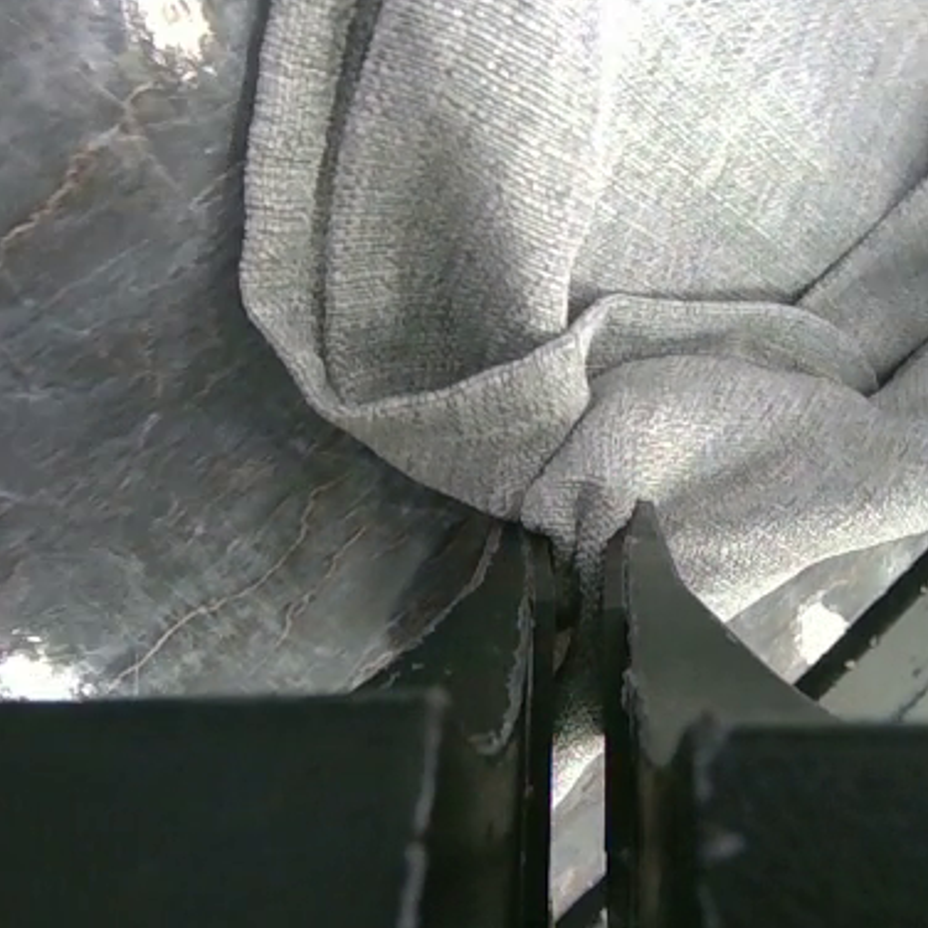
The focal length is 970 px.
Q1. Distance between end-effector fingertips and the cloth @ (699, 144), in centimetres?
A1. 6.2 cm

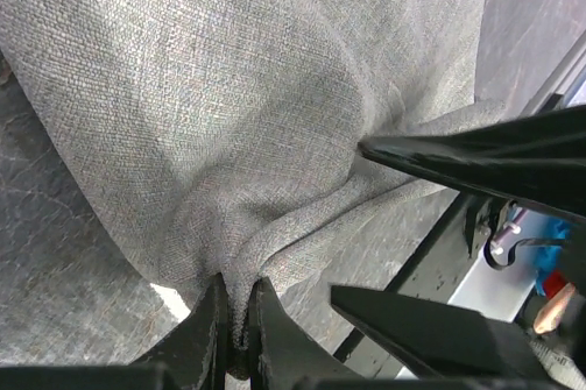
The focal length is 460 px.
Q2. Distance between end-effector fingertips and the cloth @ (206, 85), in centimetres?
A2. 6.4 cm

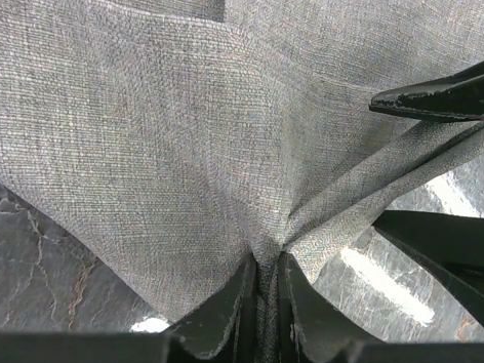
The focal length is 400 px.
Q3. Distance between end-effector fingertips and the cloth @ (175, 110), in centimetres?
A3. 6.3 cm

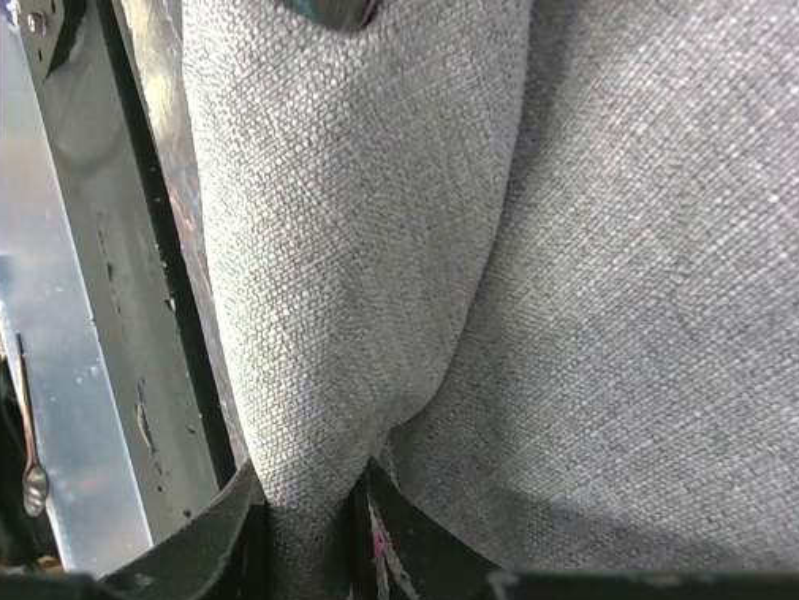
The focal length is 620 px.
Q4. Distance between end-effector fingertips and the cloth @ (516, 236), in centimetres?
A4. 7.1 cm

